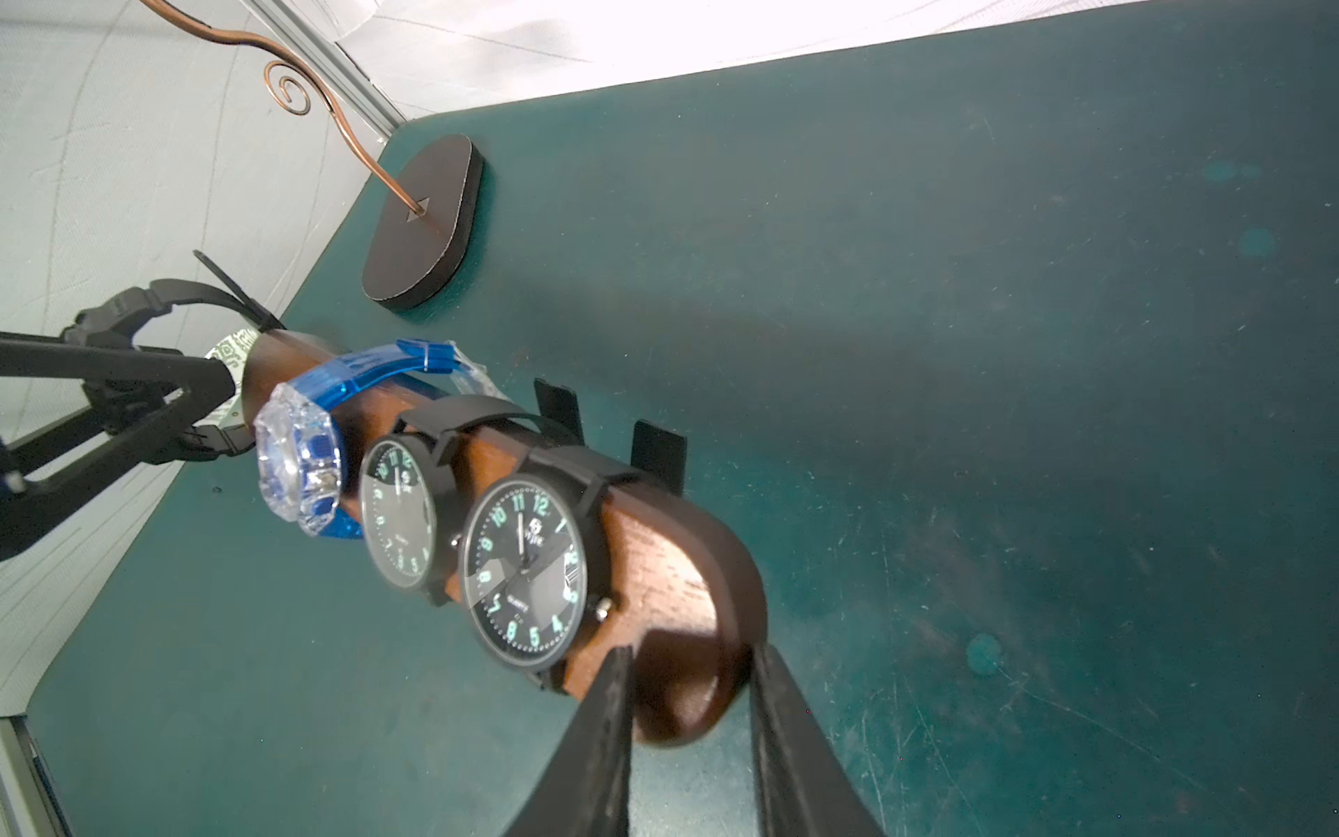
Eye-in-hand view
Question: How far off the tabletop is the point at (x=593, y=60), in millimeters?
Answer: 26 mm

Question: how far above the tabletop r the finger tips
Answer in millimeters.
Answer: 149 mm

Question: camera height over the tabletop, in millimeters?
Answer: 249 mm

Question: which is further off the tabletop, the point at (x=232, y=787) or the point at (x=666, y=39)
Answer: The point at (x=666, y=39)

